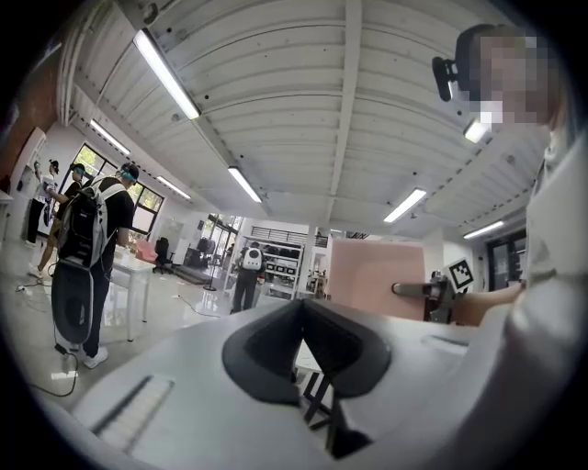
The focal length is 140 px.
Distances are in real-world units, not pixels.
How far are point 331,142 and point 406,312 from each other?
209.1 centimetres

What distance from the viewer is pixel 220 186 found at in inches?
134.29

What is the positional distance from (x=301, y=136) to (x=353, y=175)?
113.8cm

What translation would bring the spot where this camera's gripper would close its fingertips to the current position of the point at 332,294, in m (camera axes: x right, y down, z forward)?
(0.076, 0.091, 0.203)

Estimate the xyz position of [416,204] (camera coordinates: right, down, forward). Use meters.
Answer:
(2.665, -0.668, 2.499)

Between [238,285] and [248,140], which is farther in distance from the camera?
[238,285]

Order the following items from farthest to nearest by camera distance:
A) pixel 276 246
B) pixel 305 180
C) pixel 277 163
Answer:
pixel 276 246 > pixel 305 180 > pixel 277 163

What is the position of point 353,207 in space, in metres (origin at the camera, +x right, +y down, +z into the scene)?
(1.398, -0.677, 3.282)

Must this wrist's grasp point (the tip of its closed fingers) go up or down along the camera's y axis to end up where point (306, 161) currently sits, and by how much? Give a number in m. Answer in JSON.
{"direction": "up", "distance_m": 1.278}

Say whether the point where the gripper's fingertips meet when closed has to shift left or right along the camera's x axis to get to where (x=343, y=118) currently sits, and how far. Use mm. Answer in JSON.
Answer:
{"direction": "right", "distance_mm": 479}

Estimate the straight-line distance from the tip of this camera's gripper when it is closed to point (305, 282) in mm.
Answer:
3947

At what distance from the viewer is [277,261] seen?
3796mm

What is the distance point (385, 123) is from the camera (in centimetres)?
122.2

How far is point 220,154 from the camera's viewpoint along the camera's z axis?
196.3 cm

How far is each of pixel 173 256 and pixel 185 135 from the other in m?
4.404

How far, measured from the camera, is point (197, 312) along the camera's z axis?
207.1 cm

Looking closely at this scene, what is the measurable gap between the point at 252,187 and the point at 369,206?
2.680 meters

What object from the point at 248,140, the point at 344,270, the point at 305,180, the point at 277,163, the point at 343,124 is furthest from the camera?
the point at 305,180

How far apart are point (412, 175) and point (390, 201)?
2.970ft

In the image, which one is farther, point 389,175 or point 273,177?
point 273,177

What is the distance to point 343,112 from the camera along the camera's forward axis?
1111 mm

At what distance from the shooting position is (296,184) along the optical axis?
2867 mm

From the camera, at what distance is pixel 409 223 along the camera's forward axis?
9.538 feet

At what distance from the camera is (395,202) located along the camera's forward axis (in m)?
2.658

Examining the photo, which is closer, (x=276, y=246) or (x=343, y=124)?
(x=343, y=124)

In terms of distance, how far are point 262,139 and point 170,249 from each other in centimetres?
504.5

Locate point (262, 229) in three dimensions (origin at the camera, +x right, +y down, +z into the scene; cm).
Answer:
(-147.3, -17.8, 579.0)
